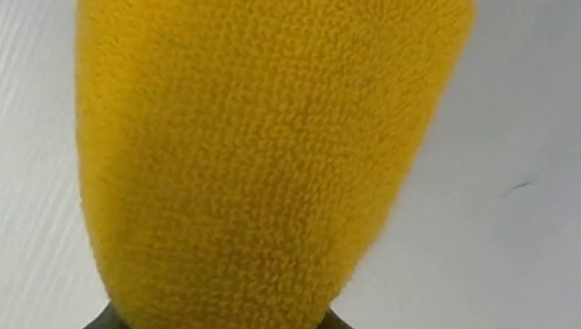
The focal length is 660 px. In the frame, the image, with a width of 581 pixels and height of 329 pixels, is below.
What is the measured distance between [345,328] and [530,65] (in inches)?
8.46

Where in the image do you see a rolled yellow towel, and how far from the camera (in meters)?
(270, 125), 0.092 meters

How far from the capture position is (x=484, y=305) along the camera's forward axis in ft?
1.01

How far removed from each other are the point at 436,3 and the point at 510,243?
0.737ft

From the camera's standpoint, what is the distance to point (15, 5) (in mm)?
242

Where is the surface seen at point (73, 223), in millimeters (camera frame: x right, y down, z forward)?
(-90, 25, 265)

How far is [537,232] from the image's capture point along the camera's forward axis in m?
0.30

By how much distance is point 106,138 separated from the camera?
97 mm

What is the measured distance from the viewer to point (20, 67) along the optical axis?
0.811 feet

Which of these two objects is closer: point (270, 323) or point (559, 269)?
point (270, 323)

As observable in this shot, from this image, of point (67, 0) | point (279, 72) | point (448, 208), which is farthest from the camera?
point (448, 208)

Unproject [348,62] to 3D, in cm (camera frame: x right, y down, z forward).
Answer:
(0.8, -1.4, 9.4)

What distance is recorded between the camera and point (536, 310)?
1.033ft

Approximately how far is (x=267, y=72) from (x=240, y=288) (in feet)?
0.10

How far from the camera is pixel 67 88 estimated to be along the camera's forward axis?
0.25 meters

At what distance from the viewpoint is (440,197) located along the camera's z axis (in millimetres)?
292

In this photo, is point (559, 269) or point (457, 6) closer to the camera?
point (457, 6)

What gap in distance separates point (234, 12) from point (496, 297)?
256 millimetres
